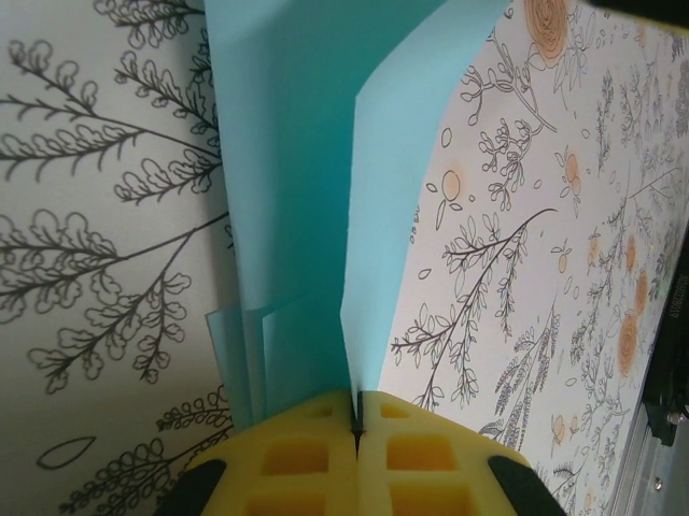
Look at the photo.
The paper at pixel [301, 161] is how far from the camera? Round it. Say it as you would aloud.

three inches

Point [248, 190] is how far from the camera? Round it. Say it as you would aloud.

three inches

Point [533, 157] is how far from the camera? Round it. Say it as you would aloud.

six inches

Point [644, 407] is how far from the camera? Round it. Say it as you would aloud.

twelve inches

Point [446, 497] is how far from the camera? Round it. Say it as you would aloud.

two inches

